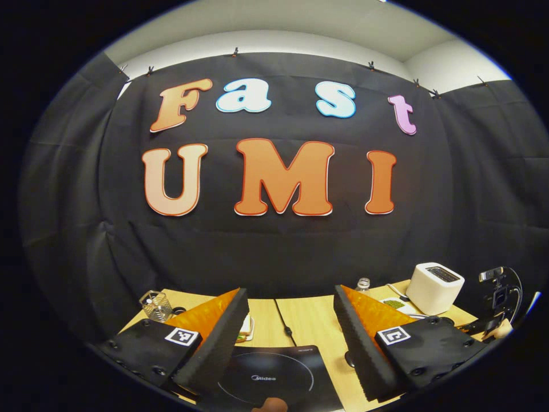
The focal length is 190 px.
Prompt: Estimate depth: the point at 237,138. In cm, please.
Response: 63.6cm

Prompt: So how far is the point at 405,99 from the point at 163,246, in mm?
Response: 1457mm

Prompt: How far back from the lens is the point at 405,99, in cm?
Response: 64.2cm

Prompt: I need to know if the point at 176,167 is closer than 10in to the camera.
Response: no

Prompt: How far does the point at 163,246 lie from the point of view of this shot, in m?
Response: 0.641m

